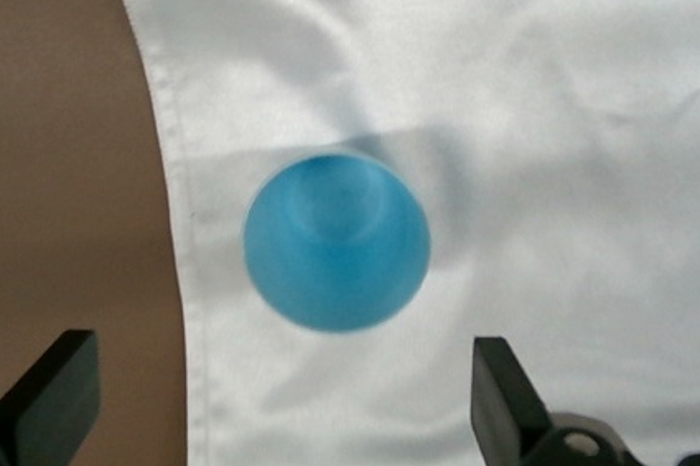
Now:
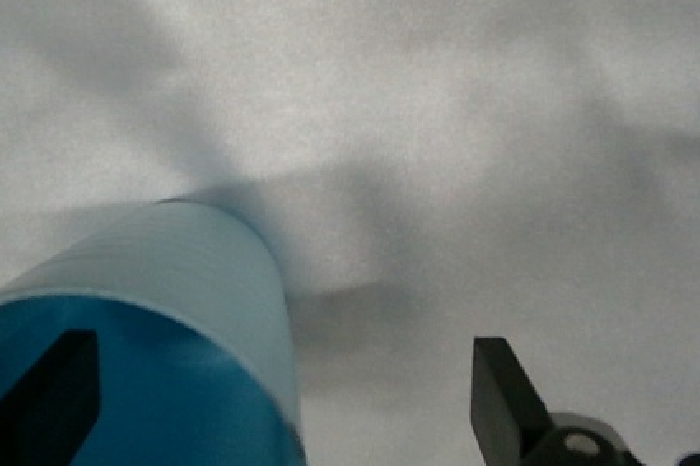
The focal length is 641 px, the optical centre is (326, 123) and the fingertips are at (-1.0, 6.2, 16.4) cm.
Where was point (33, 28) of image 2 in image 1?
[266, 49]
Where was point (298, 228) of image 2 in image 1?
[402, 161]
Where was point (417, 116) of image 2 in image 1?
[468, 99]
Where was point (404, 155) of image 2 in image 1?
[460, 121]
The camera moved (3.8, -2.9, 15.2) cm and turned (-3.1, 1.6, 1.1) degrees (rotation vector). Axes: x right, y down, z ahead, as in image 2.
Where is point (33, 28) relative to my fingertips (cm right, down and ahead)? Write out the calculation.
Match in image 1: (266, 49)
Lens distortion: small
Without the rotation = (266, 49) rotated by (3.1, -1.6, -1.1) degrees = (246, 15)
Parallax in x = 246 - 33 = 213 px
Pixels from centre = 246 - 326 = -80 px
Depth = (focal length * move right - pixels from centre * move ahead) / parallax = (641 * 3.8 - (-80) * 15.2) / 213 = (2435.8 - (-1216)) / 213 = 3651.8 / 213 = 17.1 cm
Right of the camera = (x - centre x) * depth / focal length = (33 - 326) * 17.1 / 641 = -7.8 cm
Down from the camera = (y - centre y) * depth / focal length = (28 - 123) * 17.1 / 641 = -2.5 cm
From the fingertips = (right, down, depth) - fingertips = (-7.8, -2.5, 17.1) - (-1.0, 6.2, 16.4) = (-6.8, -8.7, 0.7) cm
Would the fingertips close on that exact spot? no
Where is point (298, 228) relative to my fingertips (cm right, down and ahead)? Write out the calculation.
Match in image 1: (402, 161)
Lens distortion: small
Without the rotation = (402, 161) rotated by (3.1, -1.6, -1.1) degrees = (384, 125)
Parallax in y = 125 - 228 = -103 px
Pixels from centre = 125 - 123 = 2 px
Depth = (focal length * move down - pixels from centre * move ahead) / parallax = (641 * (-2.9) - 2 * 15.2) / (-103) = (-1858.9 - 30.4) / (-103) = -1889.3 / (-103) = 18.3 cm
Right of the camera = (x - centre x) * depth / focal length = (298 - 326) * 18.3 / 641 = -0.8 cm
Down from the camera = (y - centre y) * depth / focal length = (228 - 123) * 18.3 / 641 = 3.0 cm
From the fingertips = (right, down, depth) - fingertips = (-0.8, 3.0, 18.3) - (-1.0, 6.2, 16.4) = (0.2, -3.2, 1.9) cm
Would the fingertips close on that exact spot? no
